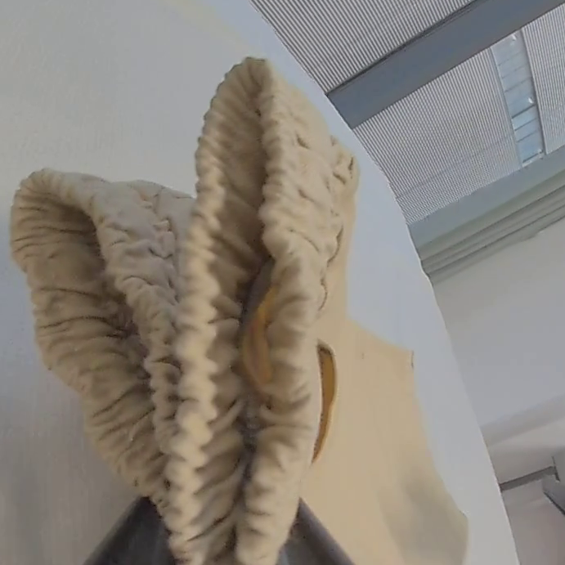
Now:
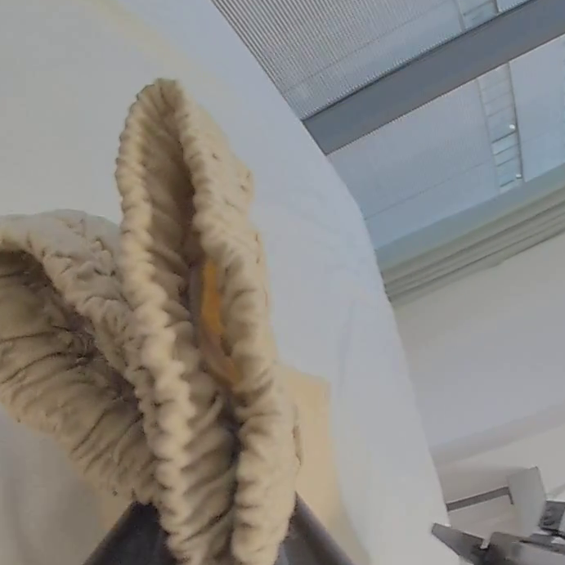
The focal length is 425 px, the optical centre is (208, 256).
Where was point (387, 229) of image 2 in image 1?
[415, 208]
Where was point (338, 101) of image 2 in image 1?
[353, 78]
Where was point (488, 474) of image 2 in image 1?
[532, 454]
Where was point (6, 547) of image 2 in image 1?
out of view
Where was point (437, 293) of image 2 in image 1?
[465, 275]
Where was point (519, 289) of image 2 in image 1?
[550, 264]
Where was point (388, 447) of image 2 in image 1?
[446, 432]
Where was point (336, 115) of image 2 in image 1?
[352, 91]
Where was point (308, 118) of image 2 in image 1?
[329, 93]
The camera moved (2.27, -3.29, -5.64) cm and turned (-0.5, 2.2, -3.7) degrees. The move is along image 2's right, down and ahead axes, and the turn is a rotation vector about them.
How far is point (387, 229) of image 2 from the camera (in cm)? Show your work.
In image 1: (415, 208)
Lens distortion: too large to triangulate
Depth: about 188.0 cm
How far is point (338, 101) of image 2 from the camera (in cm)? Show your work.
In image 1: (353, 78)
Lens distortion: too large to triangulate
Depth: about 145.5 cm
